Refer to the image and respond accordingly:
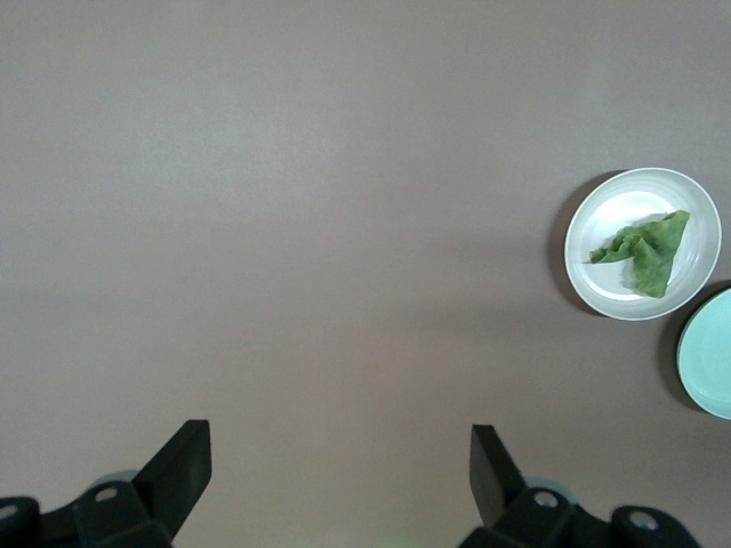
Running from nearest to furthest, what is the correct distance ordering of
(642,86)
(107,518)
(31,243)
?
1. (107,518)
2. (642,86)
3. (31,243)

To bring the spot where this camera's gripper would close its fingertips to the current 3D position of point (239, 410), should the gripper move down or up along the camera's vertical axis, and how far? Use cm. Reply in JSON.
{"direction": "down", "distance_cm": 13.0}

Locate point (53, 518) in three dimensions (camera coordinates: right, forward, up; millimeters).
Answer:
(-74, 103, -56)

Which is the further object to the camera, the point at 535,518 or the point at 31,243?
the point at 31,243

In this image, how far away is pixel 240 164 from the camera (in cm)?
57.9

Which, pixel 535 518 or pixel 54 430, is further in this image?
pixel 54 430

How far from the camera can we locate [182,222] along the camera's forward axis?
595 mm

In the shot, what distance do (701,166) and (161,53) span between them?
0.707 m

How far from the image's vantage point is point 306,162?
577 mm

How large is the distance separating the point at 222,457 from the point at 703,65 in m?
0.835

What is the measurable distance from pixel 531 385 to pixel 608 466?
0.578 feet

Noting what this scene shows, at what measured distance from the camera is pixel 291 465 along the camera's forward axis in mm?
658

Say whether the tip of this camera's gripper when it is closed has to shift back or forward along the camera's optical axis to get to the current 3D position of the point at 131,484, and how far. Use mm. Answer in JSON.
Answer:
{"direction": "back", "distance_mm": 52}

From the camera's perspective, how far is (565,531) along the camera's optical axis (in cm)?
9.5

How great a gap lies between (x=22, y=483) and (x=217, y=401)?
0.339 metres

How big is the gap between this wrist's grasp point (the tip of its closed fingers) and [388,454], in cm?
52.8

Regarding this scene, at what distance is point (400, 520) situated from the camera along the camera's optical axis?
2.202 feet

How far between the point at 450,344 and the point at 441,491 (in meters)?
0.232

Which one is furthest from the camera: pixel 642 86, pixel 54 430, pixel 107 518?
pixel 54 430

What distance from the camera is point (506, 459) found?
0.413 feet

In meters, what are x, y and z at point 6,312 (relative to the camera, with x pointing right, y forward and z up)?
(-0.515, 0.623, -0.047)

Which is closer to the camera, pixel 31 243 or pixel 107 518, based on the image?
pixel 107 518

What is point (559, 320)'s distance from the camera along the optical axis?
2.000 feet

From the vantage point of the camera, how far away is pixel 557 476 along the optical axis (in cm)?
65.3

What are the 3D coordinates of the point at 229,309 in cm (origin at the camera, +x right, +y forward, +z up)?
(-19.5, 61.6, -4.3)

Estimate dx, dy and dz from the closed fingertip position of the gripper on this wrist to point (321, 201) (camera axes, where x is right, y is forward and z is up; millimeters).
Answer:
(-53, 421, 165)

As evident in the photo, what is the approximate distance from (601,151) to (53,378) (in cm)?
82.5
